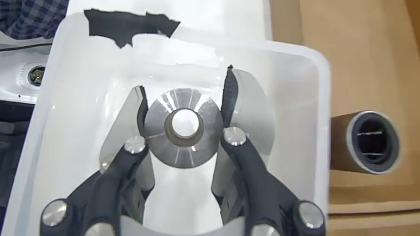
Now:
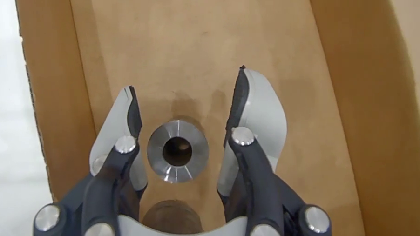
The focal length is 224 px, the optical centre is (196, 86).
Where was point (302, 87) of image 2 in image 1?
[407, 69]
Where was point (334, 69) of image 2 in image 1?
out of view
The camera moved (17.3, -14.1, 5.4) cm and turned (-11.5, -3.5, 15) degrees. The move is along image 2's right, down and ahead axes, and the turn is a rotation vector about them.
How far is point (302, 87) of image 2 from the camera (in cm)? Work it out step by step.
Match in image 1: (407, 69)
Lens distortion: too large to triangulate
Estimated depth ~ 17.9 cm
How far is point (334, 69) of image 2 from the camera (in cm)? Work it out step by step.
Match in image 1: out of view, so can't triangulate
Estimated depth ~ 17.1 cm
